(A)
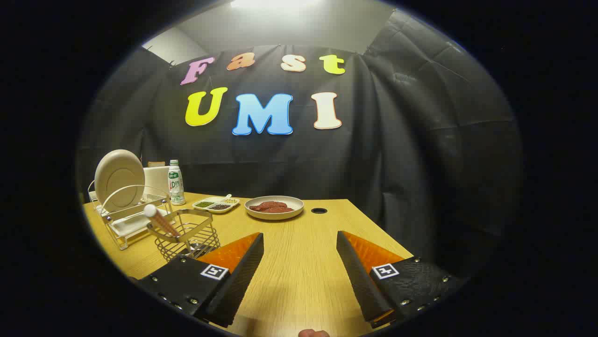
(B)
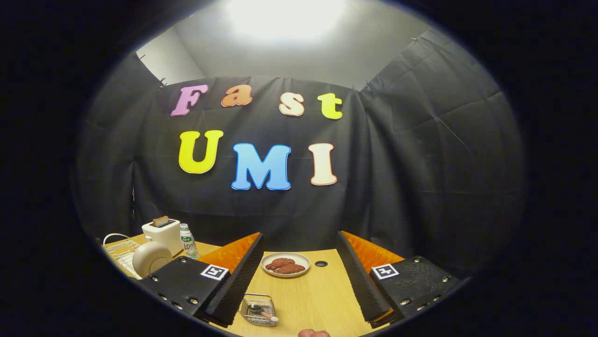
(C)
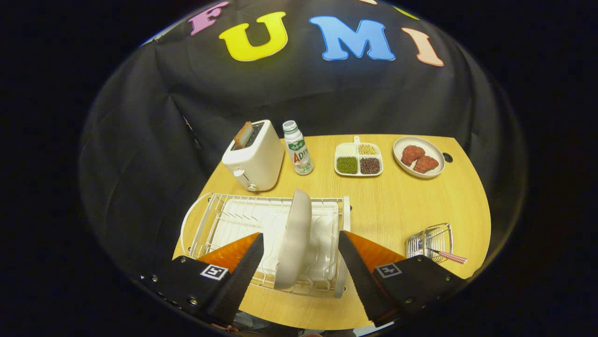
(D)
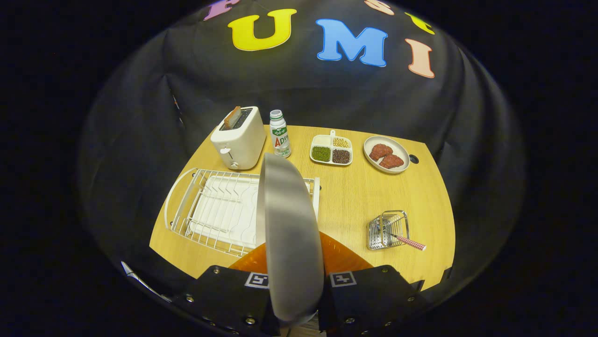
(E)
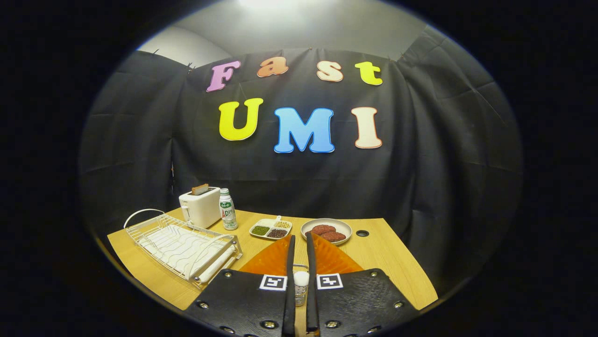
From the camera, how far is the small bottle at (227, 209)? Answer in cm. 54.0 centimetres
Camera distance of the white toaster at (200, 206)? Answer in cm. 49.8 centimetres
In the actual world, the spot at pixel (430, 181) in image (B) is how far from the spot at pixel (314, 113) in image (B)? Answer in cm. 88.0 centimetres
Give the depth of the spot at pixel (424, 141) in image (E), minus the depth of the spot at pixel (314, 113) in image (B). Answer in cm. -32.8 centimetres
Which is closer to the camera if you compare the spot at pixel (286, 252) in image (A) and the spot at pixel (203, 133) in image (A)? the spot at pixel (286, 252) in image (A)
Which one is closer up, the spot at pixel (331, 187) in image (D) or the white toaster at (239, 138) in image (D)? the white toaster at (239, 138) in image (D)
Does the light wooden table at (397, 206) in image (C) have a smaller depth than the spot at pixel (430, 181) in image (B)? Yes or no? yes
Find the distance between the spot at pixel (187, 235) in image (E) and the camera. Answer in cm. 41.7 centimetres
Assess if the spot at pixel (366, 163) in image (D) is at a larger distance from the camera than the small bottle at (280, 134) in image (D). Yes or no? yes
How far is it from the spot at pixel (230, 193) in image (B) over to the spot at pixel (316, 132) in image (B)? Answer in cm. 69.2 centimetres
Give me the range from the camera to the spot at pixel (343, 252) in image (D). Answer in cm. 9.6 centimetres
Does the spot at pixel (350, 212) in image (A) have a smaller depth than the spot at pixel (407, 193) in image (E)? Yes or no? yes
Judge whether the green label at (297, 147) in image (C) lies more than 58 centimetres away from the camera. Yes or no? no
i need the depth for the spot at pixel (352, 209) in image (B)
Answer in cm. 90.3 centimetres
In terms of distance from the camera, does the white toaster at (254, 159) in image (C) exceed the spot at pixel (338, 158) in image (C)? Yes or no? no
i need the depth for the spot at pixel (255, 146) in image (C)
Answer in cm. 39.2 centimetres
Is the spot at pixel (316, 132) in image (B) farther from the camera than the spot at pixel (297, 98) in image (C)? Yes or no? yes
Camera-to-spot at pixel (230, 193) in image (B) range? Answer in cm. 80.0 centimetres
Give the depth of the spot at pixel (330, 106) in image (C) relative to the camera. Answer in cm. 63.0 centimetres
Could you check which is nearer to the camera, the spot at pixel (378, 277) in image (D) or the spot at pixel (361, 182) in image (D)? the spot at pixel (378, 277) in image (D)
